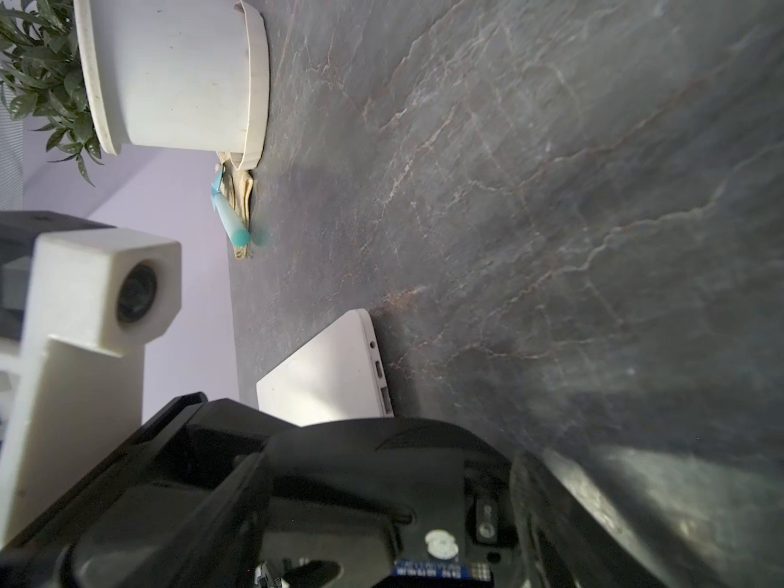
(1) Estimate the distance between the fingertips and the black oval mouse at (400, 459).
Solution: Looks like 0.5 centimeters.
